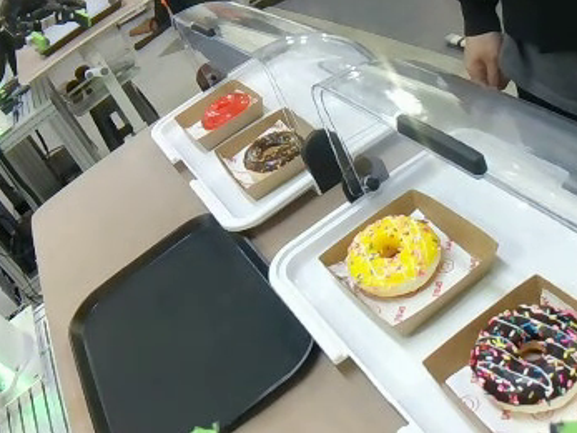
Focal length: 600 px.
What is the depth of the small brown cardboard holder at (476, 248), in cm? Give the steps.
Physical size: about 12.7 cm
Opposite edges: (360, 300), (458, 217)
Size in the image = sqrt((458 - 360)^2 + (300 - 217)^2) = 128 px
Depth = focal length * physical size / size in the image = 600 * 12.7 / 128 = 59.5 cm
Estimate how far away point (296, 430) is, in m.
0.519
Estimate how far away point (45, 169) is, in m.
2.430
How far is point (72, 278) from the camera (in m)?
0.830
